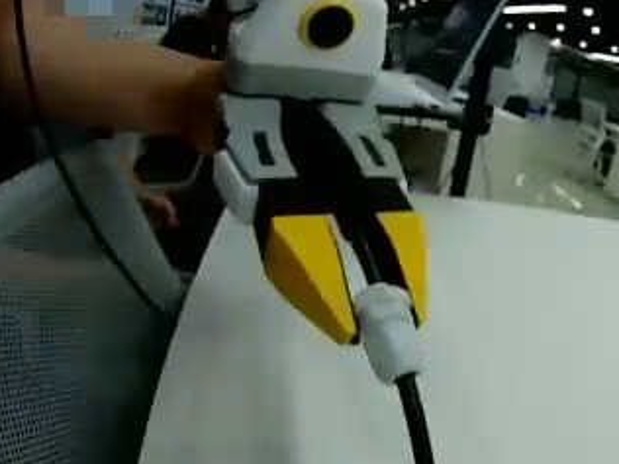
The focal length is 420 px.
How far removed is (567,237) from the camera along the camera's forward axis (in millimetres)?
576

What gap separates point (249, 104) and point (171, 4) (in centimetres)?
330.1

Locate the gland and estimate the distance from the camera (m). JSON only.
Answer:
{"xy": [384, 327], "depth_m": 0.128}

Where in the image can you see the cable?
[424,459]

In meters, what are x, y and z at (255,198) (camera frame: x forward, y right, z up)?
(0.164, -0.022, 0.013)

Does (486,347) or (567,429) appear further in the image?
(486,347)

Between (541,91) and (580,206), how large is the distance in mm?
2631

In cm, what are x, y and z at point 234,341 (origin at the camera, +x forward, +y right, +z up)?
(33.0, -6.4, -8.7)

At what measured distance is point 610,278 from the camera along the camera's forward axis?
459 millimetres

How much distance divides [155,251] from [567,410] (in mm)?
381

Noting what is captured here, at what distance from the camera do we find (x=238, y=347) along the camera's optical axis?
0.33 m

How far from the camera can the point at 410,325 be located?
12.9cm

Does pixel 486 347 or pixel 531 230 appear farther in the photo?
pixel 531 230

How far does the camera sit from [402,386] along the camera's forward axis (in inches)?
4.67

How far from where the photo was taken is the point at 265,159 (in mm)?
176

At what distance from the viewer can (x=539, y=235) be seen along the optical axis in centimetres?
56.5

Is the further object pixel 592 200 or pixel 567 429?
pixel 592 200

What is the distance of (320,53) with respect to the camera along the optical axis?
192 millimetres

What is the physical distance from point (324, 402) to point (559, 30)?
6.46 m
